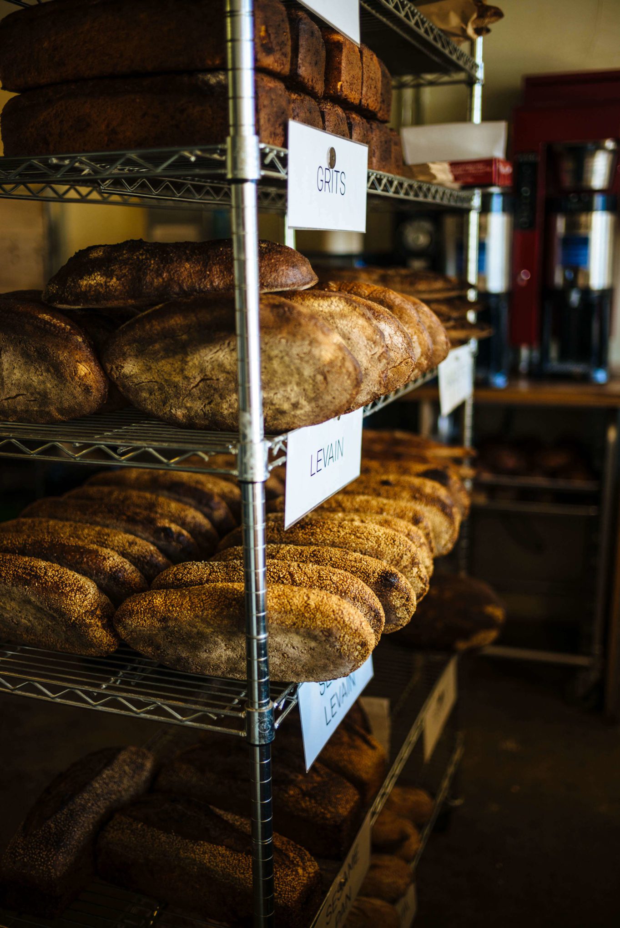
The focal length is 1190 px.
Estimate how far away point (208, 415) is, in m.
1.245
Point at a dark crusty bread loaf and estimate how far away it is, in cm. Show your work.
Position in the image: (166, 272)
Endpoints: (47, 283), (309, 263)
Size in pixels = √((309 − 47)² + (283 − 263)²) = 263 px
Actual size ≈ 28.2 cm
Depth = focal length × actual size / size in pixels = 1190 × 28.2 / 263 = 127.6 cm
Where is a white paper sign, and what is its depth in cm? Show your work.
Position in the image: (321, 462)
Endpoints: (284, 526), (357, 409)
Size in pixels = √((357 − 284)² + (526 − 409)²) = 138 px
Actual size ≈ 14.8 cm
Depth = focal length × actual size / size in pixels = 1190 × 14.8 / 138 = 127.6 cm
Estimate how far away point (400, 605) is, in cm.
135.3
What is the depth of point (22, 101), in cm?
129.6
